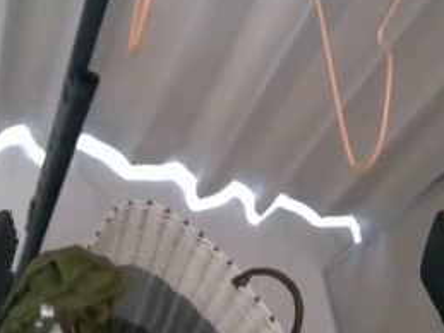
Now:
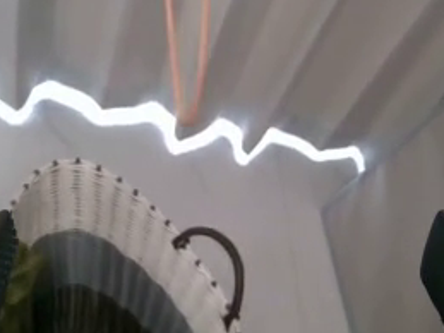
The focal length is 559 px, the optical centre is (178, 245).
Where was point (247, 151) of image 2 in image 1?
[259, 213]
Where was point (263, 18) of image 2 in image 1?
[290, 96]
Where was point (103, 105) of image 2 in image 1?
[132, 161]
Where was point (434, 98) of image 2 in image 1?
[428, 179]
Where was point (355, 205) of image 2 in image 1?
[358, 267]
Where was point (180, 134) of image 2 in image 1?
[201, 193]
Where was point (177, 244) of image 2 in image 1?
[237, 282]
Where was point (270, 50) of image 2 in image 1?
[291, 125]
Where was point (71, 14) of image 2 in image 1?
[120, 76]
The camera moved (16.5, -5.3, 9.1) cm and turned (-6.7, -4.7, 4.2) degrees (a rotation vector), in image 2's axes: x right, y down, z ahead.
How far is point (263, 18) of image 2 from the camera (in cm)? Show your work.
In image 1: (290, 96)
Lens distortion: small
With the camera's turn undone = (290, 96) rotated by (6.7, 4.7, -4.2) degrees = (330, 9)
Shift in x = 330 − 263 = 67 px
Pixels from centre = 330 − 178 = 152 px
Depth = (focal length × move right − pixels from centre × move ahead) ÷ shift = (559 × 16.5 − 152 × 9.1) ÷ 67 = (9223.5 − 1383.2) ÷ 67 = 7840.3 ÷ 67 = 117.0 cm
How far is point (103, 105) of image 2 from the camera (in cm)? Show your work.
In image 1: (132, 161)
Lens distortion: small
With the camera's turn undone = (132, 161) rotated by (6.7, 4.7, -4.2) degrees = (169, 95)
Shift in x = 169 − 103 = 66 px
Pixels from centre = 169 − 178 = -9 px
Depth = (focal length × move right − pixels from centre × move ahead) ÷ shift = (559 × 16.5 − (-9) × 9.1) ÷ 66 = (9223.5 − (-81.9)) ÷ 66 = 9305.4 ÷ 66 = 141.0 cm
